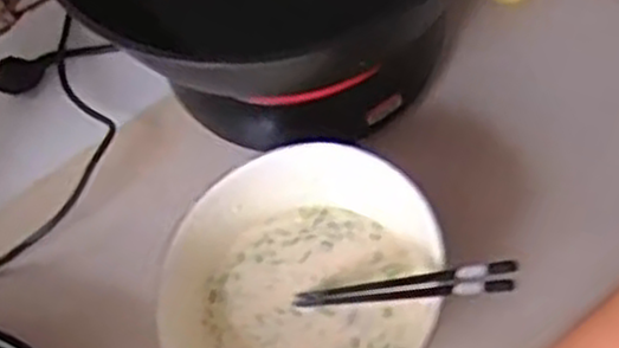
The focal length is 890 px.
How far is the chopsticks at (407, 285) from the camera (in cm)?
61.0
